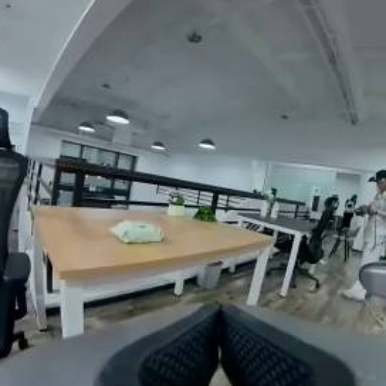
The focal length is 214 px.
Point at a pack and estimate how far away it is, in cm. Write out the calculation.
Position in the image: (138, 233)
Opposite edges: (111, 232), (162, 232)
Size in the image = 162 - 111 = 51 px
Real size: about 19.0 cm
Distance = focal length * real size / size in the image = 214 * 19.0 / 51 = 79.7 cm
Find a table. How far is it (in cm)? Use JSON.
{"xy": [88, 247], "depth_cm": 60.9}
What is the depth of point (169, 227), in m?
1.131
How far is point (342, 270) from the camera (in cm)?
343.5
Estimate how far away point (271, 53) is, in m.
3.355
